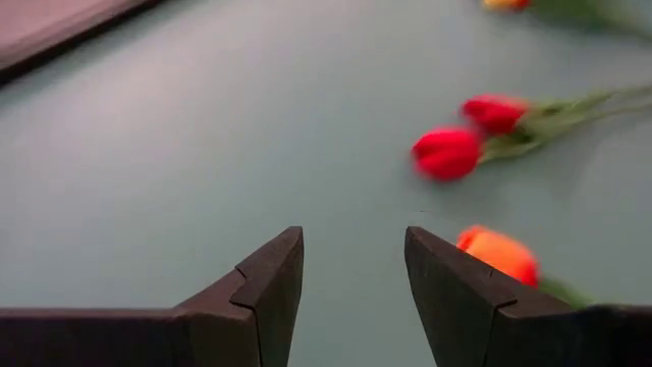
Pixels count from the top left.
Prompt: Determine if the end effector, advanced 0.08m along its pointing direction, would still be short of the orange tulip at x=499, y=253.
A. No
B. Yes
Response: A. No

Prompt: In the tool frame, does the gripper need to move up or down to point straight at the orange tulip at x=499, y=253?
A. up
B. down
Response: B. down

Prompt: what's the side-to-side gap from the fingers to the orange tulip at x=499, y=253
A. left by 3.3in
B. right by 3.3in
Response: B. right by 3.3in

